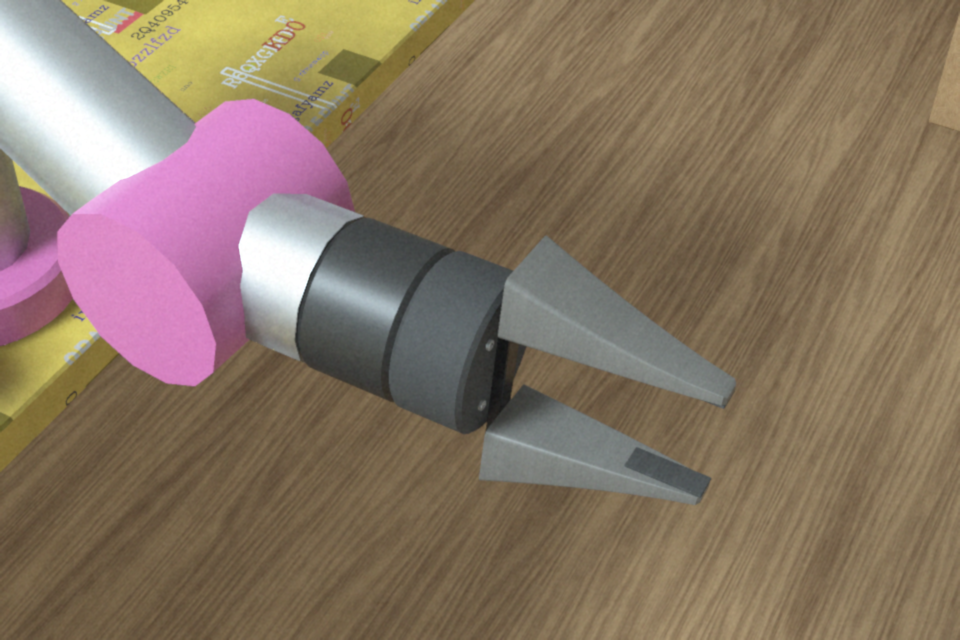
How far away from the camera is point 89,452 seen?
1792 mm

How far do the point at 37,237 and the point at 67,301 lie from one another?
43mm

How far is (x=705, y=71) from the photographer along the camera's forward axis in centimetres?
239.9

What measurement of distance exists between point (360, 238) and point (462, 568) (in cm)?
108.5

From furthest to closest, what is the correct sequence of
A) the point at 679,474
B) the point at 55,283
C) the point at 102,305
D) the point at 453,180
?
1. the point at 453,180
2. the point at 55,283
3. the point at 102,305
4. the point at 679,474

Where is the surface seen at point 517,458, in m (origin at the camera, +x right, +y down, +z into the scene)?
(0.016, 0.061, 0.647)

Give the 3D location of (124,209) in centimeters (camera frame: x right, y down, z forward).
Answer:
(-15.3, -4.7, 63.6)

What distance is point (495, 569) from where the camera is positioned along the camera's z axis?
5.510 feet

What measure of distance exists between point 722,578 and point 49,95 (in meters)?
1.18

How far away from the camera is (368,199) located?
2.15 m

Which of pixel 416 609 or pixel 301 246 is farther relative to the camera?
pixel 416 609

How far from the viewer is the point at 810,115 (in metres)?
2.32

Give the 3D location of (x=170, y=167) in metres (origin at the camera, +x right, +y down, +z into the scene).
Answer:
(-0.138, -0.068, 0.657)

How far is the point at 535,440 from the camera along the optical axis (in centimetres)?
64.4

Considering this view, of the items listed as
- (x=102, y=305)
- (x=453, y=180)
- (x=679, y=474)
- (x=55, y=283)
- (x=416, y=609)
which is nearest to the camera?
(x=679, y=474)

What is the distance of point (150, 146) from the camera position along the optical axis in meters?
0.67

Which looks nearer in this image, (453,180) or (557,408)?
(557,408)

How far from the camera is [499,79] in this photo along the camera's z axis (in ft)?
7.78

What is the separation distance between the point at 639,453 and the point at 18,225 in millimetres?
427

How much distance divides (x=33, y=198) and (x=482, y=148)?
1.36m

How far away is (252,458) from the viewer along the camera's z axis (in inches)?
70.48

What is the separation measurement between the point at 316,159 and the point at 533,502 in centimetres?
111.5
